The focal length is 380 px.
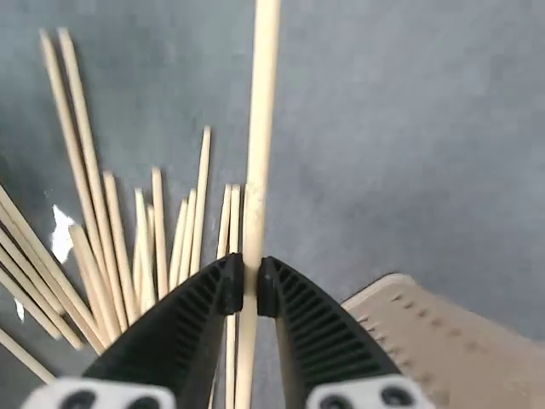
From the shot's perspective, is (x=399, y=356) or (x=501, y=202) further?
(x=501, y=202)

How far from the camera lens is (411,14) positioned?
0.873 feet

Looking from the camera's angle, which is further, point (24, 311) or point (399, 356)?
point (24, 311)

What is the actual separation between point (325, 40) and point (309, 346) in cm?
22.4

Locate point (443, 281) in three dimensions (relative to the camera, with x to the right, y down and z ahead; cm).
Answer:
(12.1, 5.7, 28.6)

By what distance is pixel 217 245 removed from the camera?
0.265 m

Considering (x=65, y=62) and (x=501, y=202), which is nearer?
(x=65, y=62)

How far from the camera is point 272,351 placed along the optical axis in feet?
0.901

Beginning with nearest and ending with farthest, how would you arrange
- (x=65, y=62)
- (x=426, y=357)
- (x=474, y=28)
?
(x=426, y=357) → (x=65, y=62) → (x=474, y=28)

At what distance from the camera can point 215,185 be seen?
26.2 cm

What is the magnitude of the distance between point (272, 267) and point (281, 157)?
14.7 centimetres

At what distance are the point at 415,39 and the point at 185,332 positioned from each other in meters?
0.256

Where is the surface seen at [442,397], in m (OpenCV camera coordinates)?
(0.066, 0.079, 0.158)

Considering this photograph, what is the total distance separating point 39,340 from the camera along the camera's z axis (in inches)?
10.01

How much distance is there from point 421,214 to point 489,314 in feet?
0.310

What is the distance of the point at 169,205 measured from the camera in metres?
0.259

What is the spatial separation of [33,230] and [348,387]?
247 millimetres

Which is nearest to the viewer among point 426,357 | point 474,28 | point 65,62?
point 426,357

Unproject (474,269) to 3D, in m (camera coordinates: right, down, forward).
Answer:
(0.145, 0.048, 0.289)

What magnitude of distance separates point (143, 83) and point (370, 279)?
8.10 inches

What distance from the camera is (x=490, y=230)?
28.8cm

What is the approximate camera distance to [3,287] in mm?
249

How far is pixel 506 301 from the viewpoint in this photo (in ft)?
0.963
